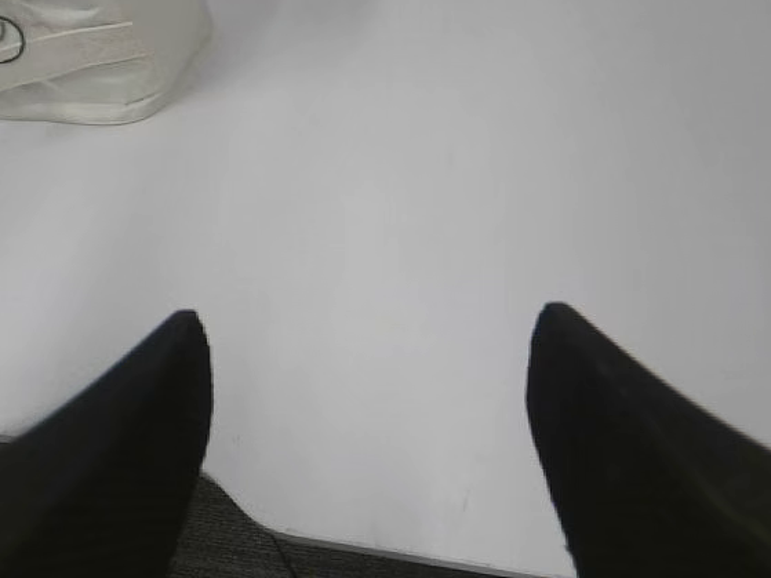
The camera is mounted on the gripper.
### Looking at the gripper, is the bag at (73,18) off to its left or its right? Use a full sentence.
The lateral correction needed for the bag is to the left.

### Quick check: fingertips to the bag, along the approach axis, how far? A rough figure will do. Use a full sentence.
Ignoring sideways offset, the bag is ahead of the fingertips along the approach axis by 27 cm.

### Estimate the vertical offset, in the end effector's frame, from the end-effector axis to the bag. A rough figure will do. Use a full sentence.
The up/down offset of the bag from the tool axis, in the end effector's frame, is 2 cm up.

